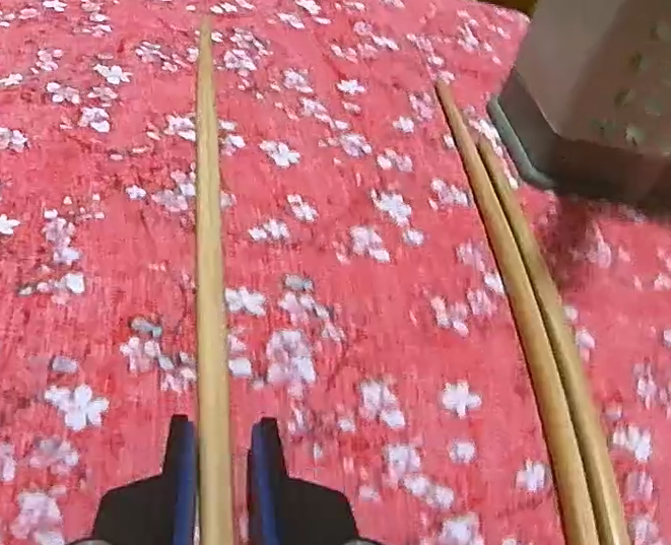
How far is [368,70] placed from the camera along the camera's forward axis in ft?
0.81

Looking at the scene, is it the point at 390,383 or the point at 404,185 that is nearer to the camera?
the point at 390,383

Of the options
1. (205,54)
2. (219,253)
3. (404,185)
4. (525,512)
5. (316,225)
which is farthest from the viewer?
(205,54)

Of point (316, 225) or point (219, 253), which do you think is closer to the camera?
point (219, 253)

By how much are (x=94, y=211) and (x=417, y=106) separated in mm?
133

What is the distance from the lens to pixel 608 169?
0.22 metres

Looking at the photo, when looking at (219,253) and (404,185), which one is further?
(404,185)

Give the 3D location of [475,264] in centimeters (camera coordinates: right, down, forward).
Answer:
(4.3, -0.3, 18.8)

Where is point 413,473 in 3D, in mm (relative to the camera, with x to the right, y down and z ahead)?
(19, 45, 137)

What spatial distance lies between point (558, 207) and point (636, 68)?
5.9 centimetres

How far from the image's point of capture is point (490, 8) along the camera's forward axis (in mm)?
329

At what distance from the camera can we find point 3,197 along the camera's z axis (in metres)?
0.16

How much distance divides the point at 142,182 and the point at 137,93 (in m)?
0.05

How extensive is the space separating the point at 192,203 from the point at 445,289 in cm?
7.6

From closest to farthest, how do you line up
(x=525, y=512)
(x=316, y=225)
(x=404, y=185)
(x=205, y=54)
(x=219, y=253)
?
(x=525, y=512), (x=219, y=253), (x=316, y=225), (x=404, y=185), (x=205, y=54)

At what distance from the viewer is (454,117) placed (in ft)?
0.77

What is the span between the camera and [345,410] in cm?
14.3

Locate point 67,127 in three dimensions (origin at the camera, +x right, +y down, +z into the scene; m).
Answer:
(-0.084, -0.048, 0.183)

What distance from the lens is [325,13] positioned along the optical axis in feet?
0.89

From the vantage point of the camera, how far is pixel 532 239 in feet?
0.64

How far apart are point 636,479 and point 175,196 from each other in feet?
0.50

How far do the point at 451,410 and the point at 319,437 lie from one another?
0.04 meters

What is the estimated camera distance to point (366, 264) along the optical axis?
17.5 cm
